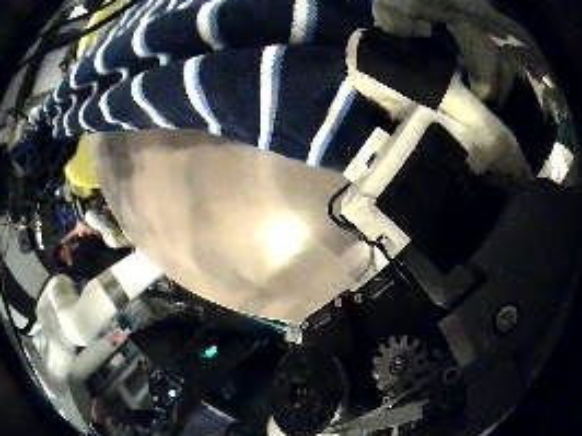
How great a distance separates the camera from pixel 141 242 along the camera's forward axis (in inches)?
8.90

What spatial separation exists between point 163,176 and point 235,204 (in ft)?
0.323

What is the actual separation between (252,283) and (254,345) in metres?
0.237

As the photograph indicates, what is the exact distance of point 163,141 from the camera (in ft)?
0.417

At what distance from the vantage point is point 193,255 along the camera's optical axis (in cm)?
17.9

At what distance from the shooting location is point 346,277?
0.130m

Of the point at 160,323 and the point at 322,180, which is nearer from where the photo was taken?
the point at 322,180

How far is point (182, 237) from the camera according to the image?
0.173 meters

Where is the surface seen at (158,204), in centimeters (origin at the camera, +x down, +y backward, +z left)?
(-1.4, -16.5, 16.1)

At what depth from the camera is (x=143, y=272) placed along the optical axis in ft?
0.971

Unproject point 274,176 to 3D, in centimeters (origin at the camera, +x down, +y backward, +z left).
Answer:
(-2.9, -11.2, 1.1)

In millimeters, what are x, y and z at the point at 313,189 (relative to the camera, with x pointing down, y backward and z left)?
(-19, -108, -15)

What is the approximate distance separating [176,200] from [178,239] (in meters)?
0.056

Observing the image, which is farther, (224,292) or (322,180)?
(224,292)

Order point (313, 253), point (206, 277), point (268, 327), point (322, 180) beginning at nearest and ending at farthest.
point (322, 180) < point (313, 253) < point (206, 277) < point (268, 327)

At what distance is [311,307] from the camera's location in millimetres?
157

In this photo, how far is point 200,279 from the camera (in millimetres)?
198

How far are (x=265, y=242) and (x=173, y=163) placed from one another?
0.388 ft

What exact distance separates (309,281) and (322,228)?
2.15 inches

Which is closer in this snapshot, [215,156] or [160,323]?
[215,156]

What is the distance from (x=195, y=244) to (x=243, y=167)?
0.370 ft

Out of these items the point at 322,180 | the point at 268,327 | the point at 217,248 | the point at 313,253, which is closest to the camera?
the point at 322,180

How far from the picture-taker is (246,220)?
13.4 cm
